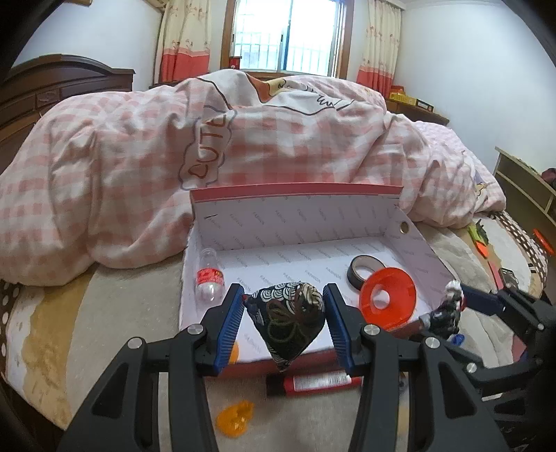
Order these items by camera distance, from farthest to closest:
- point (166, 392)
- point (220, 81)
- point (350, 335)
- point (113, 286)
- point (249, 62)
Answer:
point (249, 62)
point (220, 81)
point (113, 286)
point (166, 392)
point (350, 335)

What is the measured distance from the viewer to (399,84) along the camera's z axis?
1984 millimetres

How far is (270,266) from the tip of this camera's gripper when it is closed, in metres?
0.12

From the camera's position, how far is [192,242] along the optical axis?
207 mm

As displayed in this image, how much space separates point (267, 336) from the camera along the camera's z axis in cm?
9.8

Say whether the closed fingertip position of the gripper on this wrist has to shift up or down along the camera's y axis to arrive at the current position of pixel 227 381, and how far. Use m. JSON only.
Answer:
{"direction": "down", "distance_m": 0.090}

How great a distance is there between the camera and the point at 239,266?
0.24m

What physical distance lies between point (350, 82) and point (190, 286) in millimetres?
653

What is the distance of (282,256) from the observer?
26.2 cm

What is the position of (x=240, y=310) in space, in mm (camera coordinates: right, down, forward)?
(-22, 41, 107)

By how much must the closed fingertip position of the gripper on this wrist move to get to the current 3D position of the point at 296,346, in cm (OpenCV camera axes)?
(0.7, 2.3, -3.3)

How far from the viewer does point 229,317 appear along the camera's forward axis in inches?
3.48

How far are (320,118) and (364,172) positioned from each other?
9.2 centimetres

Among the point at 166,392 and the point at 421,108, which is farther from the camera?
the point at 421,108

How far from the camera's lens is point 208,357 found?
0.07 meters

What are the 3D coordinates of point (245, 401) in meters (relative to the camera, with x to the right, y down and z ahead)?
(-0.030, 0.136, 0.131)

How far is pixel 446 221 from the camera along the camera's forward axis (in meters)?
0.33

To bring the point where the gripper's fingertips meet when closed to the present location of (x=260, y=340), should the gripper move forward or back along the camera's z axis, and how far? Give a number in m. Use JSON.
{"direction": "forward", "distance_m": 0.046}

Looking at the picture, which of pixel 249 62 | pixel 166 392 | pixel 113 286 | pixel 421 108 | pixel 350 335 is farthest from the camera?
pixel 249 62

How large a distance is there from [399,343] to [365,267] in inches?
7.13

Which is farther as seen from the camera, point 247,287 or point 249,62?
point 249,62

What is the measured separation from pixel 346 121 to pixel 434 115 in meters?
2.22

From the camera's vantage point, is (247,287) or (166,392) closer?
(166,392)

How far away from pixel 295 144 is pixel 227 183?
0.300 feet

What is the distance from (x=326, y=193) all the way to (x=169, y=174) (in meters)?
0.19

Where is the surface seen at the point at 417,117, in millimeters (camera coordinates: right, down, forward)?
(1458, -1251, 1710)

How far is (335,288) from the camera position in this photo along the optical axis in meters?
0.11
